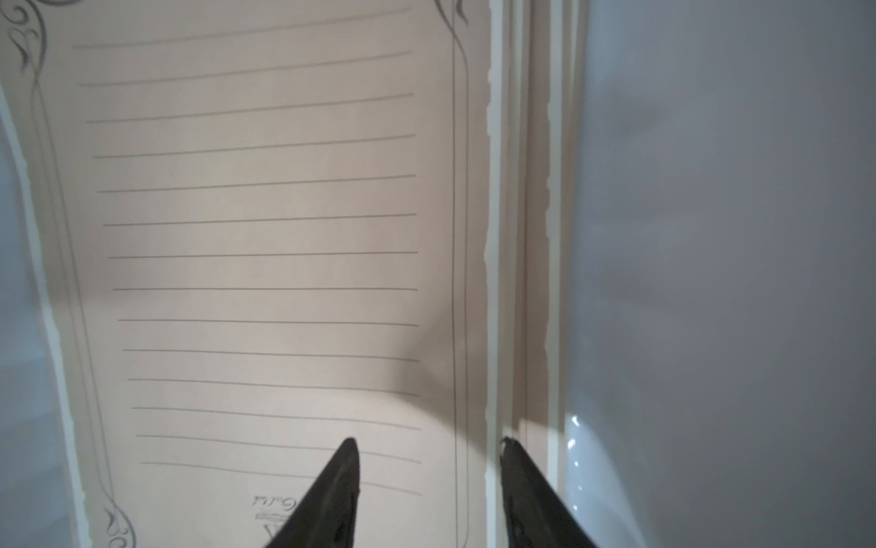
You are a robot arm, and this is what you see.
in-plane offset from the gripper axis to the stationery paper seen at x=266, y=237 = 6cm to the left, 5cm up
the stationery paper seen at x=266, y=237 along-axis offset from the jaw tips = 4cm
